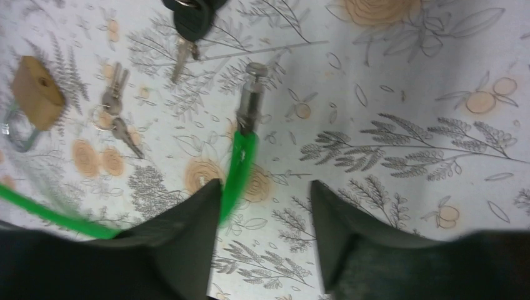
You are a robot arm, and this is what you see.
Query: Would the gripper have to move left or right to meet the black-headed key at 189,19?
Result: left
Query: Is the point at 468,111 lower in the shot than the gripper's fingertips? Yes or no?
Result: no
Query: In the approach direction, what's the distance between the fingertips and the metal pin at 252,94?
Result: 55 mm
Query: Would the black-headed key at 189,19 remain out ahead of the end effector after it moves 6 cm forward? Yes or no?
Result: yes
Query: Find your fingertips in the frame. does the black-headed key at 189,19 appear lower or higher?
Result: higher
